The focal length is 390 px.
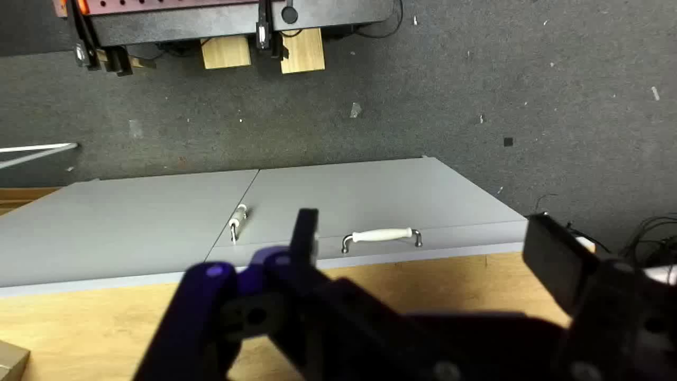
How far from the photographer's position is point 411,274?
22.28 inches

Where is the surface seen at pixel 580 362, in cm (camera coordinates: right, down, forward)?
(4.3, 3.1, 7.0)

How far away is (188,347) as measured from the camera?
81 mm

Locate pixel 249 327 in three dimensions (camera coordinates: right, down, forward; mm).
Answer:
(-27, 40, 114)

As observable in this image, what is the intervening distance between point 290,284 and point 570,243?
0.10m

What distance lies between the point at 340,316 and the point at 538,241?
101 mm

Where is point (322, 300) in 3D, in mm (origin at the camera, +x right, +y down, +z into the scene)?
(-4, 25, 90)

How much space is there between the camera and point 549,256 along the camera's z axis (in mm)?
140

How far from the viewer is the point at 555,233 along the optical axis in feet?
0.46

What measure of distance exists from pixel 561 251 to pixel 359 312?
86mm

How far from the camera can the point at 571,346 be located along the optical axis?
75mm

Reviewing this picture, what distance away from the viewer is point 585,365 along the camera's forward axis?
69 mm

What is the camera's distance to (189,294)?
9.8 centimetres

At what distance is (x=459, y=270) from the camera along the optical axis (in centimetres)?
56.8

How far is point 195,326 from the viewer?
0.285 ft
